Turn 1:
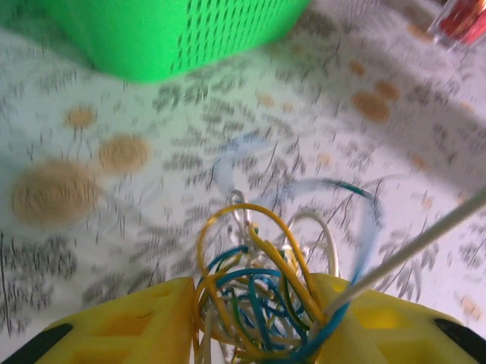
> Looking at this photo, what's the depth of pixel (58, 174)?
16 cm
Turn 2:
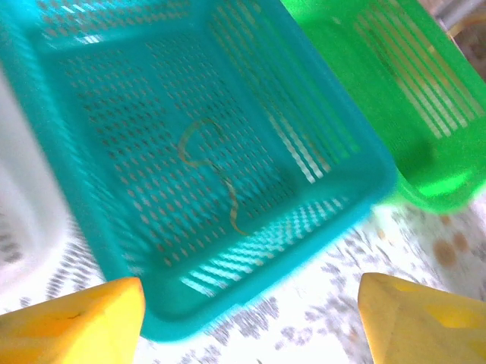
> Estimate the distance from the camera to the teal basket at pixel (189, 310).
18 cm
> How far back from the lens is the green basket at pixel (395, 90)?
49 cm
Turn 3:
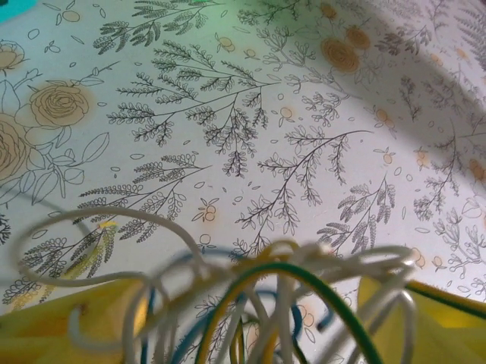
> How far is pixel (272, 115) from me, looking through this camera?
21 cm
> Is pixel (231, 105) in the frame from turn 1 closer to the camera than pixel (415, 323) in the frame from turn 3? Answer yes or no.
no
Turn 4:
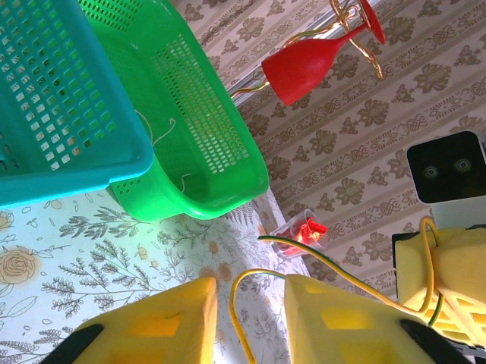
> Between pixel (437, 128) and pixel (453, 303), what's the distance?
63 cm
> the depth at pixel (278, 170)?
80 cm
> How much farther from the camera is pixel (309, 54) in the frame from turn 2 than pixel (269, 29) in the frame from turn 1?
5 cm
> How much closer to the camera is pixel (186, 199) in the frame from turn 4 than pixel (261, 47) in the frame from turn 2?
7 cm
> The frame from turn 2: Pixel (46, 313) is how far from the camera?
7 cm
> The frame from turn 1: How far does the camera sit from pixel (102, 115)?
19 cm
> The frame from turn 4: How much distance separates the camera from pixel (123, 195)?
32 cm
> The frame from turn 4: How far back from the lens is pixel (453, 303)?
12 cm
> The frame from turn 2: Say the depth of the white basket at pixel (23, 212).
25 cm
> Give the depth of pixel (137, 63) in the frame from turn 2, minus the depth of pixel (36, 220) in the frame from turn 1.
20 cm
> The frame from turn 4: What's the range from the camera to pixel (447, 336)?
14 cm
